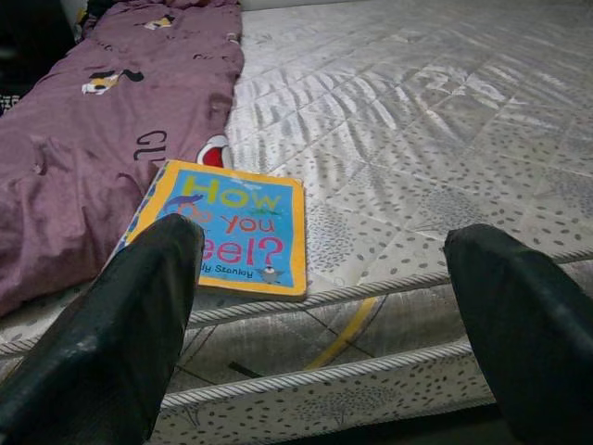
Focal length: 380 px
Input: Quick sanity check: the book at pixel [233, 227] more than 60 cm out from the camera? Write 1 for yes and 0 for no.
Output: 0
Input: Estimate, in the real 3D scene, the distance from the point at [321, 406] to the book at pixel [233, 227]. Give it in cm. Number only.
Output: 20.4
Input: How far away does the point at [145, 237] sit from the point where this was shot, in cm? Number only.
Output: 8.1
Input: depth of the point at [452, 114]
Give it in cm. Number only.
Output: 61.1
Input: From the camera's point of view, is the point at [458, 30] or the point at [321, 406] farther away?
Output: point at [458, 30]
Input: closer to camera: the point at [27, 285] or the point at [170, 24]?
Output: point at [27, 285]
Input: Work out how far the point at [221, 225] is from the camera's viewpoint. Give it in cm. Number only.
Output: 38.6
